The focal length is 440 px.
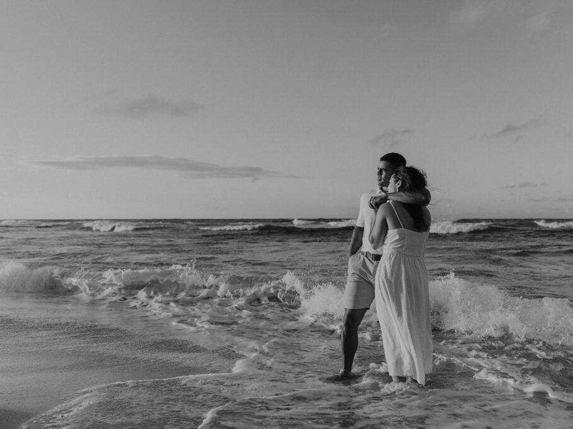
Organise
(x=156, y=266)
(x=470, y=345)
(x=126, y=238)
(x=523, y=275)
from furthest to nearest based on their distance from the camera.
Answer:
(x=126, y=238) > (x=156, y=266) > (x=523, y=275) > (x=470, y=345)

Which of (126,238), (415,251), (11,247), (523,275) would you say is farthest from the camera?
(126,238)

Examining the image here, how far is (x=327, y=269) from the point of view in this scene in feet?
39.6

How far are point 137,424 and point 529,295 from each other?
7.79 m

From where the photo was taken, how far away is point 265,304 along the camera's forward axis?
8.55m

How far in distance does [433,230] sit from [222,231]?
611 inches

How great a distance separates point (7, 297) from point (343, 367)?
7.70 m

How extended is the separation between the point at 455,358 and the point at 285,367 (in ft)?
6.46

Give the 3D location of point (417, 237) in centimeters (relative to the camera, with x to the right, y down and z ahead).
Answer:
(108, 19, 366)

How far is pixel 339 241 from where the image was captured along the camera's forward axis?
903 inches

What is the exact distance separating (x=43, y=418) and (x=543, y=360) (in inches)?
199

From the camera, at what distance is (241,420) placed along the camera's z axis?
10.6 feet

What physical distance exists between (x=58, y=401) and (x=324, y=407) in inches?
84.5

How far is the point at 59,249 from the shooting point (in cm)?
1973

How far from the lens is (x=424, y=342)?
373 centimetres

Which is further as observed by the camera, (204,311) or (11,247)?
(11,247)

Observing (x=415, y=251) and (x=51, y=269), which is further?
(x=51, y=269)

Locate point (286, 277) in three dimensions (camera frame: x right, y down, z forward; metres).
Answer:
(0.00, 1.37, 9.66)

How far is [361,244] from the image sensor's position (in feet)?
13.8

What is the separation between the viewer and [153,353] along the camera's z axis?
17.3 feet

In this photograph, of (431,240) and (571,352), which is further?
(431,240)

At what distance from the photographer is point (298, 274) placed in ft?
36.2

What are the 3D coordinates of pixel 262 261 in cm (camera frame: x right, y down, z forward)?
(-77, 152, 1432)
